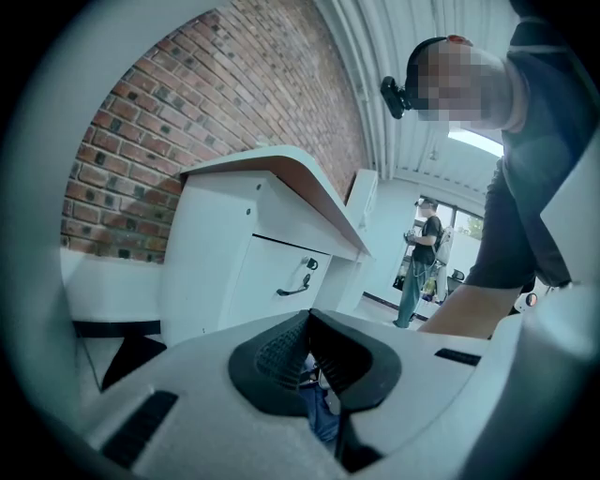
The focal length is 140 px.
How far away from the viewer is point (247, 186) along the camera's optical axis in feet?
0.586

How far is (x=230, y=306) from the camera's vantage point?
17.7 centimetres

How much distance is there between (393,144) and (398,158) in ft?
2.834

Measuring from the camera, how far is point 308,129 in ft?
2.943

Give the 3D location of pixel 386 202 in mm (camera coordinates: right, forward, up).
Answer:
(1820, 2761, 807)

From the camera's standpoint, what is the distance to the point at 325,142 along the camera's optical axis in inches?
44.02

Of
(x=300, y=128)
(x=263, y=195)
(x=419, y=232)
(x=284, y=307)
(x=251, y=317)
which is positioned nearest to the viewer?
(x=263, y=195)

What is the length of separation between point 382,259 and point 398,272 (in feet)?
1.439

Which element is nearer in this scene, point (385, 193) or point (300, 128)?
point (300, 128)

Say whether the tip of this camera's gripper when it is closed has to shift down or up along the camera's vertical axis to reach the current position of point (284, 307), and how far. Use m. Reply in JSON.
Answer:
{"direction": "down", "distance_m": 0.098}

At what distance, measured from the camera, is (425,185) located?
2383 mm

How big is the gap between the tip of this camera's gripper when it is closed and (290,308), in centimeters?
25.1

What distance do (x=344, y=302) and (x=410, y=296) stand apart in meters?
0.951

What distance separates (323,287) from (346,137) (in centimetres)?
161.7

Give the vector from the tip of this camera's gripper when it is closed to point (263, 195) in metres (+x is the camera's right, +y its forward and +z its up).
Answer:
(-0.055, 0.055, 0.108)

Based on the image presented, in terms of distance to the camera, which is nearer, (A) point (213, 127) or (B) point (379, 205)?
(A) point (213, 127)

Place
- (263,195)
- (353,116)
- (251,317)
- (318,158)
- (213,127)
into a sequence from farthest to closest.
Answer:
(353,116) → (318,158) → (213,127) → (251,317) → (263,195)

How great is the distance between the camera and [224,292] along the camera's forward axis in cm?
17.1

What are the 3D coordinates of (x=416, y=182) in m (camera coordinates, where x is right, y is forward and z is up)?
(2.471, 2.460, 1.256)

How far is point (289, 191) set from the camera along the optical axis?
19.5cm

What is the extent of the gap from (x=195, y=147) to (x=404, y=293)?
2.171 meters

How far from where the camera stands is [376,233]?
9.092 ft

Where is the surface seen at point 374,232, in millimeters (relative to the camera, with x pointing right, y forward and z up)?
(1508, 2789, 170)

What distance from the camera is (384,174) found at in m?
2.512

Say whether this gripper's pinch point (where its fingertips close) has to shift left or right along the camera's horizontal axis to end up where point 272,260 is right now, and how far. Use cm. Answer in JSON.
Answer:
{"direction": "left", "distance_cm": 5.6}

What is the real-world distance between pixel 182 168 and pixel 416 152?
328.4 centimetres
